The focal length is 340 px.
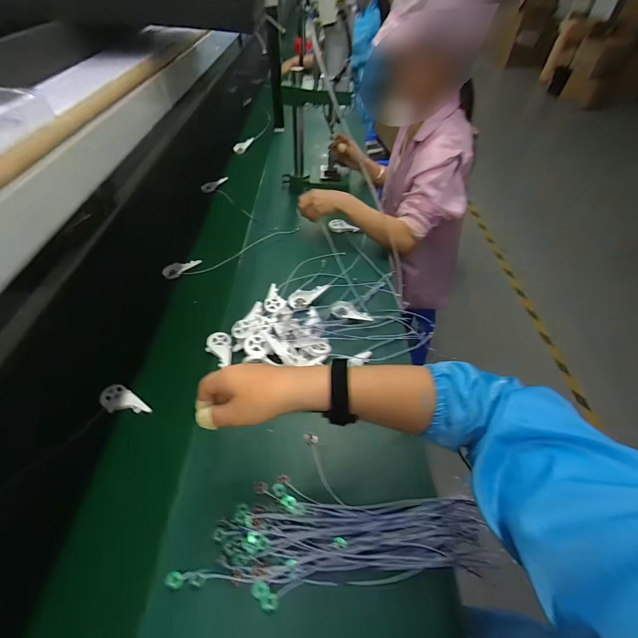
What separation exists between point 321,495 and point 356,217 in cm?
61.5

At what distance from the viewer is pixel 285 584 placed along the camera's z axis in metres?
0.418

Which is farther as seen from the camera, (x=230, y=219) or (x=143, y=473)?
(x=230, y=219)

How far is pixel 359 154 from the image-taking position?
1.024 metres

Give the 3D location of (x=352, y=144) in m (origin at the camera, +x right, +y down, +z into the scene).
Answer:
(0.101, -0.532, 1.024)

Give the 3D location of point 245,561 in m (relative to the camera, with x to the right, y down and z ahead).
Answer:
(-0.094, 0.312, 0.433)

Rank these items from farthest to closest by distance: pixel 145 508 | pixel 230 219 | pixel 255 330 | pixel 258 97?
pixel 258 97 → pixel 230 219 → pixel 255 330 → pixel 145 508

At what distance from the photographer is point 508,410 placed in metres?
0.304

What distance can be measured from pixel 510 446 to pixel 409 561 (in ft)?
0.786

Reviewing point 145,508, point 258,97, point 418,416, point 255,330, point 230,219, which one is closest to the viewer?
point 418,416

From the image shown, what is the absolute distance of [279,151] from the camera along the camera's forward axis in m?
1.296

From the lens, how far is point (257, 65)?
185.2 cm

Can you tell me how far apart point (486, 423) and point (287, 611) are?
0.418 m

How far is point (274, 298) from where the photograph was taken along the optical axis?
75.2 centimetres

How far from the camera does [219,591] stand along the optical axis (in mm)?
491

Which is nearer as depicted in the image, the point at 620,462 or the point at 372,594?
the point at 620,462

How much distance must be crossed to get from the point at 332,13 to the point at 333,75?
0.117 meters

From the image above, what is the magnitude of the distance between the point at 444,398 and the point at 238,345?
1.410 feet

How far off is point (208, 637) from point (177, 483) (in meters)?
0.205

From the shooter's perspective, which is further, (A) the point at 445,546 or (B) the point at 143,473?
(B) the point at 143,473

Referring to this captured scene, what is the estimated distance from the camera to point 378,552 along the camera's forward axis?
1.422 feet

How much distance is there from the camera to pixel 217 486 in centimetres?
53.7

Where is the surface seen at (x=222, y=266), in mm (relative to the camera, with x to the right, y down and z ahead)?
(-241, -131, 839)
